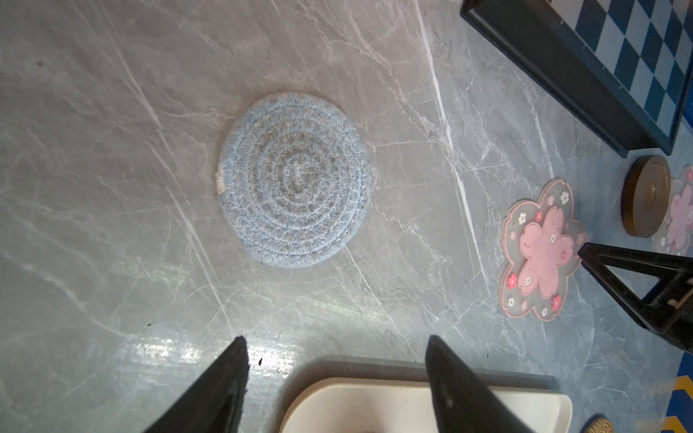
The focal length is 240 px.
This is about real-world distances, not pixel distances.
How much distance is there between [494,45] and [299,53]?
18.3cm

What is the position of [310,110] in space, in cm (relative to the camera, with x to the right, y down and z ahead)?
(-1.8, -6.3, 16.1)

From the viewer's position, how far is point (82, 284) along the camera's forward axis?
5.16 inches

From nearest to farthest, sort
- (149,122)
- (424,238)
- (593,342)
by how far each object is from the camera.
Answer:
(149,122), (424,238), (593,342)

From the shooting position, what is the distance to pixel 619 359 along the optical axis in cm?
37.7

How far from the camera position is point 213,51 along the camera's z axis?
142 millimetres

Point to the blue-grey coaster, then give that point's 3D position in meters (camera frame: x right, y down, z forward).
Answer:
(294,179), at (-0.029, -0.020, 0.161)

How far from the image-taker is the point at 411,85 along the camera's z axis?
0.193 metres

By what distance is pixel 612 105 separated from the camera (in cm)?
24.7

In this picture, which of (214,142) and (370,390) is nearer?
(214,142)

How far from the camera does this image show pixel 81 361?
0.134 meters

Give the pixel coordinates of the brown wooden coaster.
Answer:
(645,195)

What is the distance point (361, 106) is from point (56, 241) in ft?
0.634

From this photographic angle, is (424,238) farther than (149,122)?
Yes

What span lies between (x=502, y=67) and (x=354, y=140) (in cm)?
17.2

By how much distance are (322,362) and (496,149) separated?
23.9cm

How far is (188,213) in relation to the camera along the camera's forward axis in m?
0.146

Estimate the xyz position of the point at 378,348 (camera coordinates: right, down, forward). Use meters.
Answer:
(0.035, 0.108, 0.206)

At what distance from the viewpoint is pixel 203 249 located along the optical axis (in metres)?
0.151
